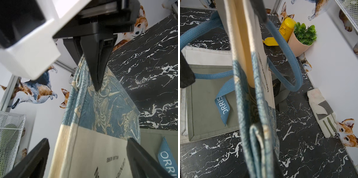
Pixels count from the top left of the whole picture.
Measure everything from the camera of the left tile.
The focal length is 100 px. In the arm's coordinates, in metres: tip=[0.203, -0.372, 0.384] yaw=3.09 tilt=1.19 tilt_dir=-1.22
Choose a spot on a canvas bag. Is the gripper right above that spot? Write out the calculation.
Canvas bag: pixel (97, 120)
Where the gripper would land: (167, 149)
Gap right in the image ≈ -0.009 m
Gap up in the image ≈ 0.027 m
Image right, in the arm's axes = (cos(yaw), sin(yaw)) = (cos(3.09), sin(3.09)) = (-0.999, 0.052)
Image up, in the arm's axes = (-sin(yaw), cos(yaw)) = (-0.052, -0.999)
Move = gap right * image right + gap up * image up = -0.009 * (-0.999, 0.052) + 0.027 * (-0.052, -0.999) = (0.008, -0.027) m
New position = tip + move = (0.203, -0.372) + (0.008, -0.027) = (0.211, -0.399) m
Distance to move = sqrt(0.008^2 + (-0.027)^2) = 0.028 m
Lined up (within 0.02 m)? 0.028 >= 0.02, so no
